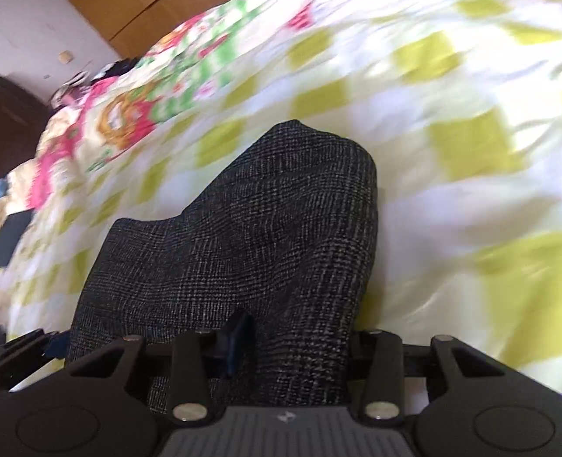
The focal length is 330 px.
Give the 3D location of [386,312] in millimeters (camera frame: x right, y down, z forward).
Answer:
(51, 40, 146)

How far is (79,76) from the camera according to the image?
1399mm

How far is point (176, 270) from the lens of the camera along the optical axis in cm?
18.4

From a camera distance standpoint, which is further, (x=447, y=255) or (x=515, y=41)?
(x=515, y=41)

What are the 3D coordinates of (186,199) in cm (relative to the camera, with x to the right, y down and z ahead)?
(-9.2, -2.8, 30.6)

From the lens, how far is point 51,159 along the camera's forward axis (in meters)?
0.832

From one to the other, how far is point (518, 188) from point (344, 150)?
10.1cm

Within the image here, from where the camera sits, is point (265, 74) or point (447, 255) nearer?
point (447, 255)

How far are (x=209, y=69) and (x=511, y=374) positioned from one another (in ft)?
1.907

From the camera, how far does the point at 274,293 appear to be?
0.139 meters

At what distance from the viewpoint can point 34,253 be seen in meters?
0.536

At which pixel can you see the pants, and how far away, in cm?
[246,243], 16.5 cm

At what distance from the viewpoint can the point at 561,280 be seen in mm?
106

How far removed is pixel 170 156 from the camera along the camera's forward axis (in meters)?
0.384

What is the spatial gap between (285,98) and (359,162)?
0.190 meters

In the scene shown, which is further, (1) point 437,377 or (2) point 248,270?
(2) point 248,270

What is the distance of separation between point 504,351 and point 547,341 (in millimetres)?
21

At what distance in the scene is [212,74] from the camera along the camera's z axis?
0.499 meters
